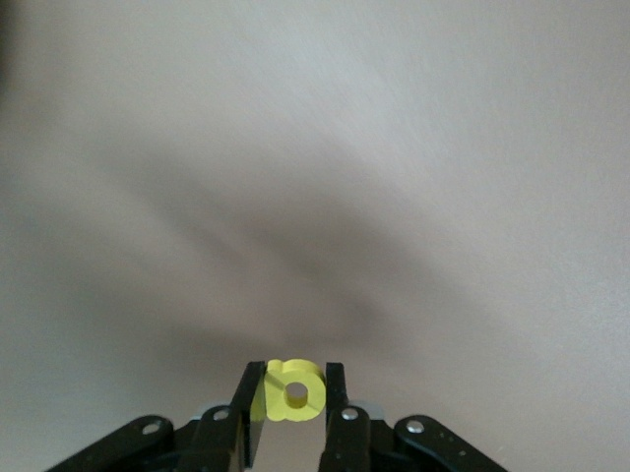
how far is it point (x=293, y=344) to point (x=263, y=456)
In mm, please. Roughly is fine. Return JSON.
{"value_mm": 84}

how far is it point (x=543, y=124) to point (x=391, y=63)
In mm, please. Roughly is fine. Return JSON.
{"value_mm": 84}

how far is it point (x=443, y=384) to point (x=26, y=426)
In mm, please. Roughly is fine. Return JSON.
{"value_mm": 267}

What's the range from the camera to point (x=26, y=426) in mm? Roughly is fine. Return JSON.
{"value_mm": 245}

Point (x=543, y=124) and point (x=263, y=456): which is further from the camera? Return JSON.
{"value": "point (x=263, y=456)"}

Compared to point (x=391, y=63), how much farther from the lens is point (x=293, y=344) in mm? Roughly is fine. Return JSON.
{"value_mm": 39}

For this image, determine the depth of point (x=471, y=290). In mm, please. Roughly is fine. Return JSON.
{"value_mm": 215}

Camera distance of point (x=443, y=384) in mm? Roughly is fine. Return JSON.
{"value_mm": 230}

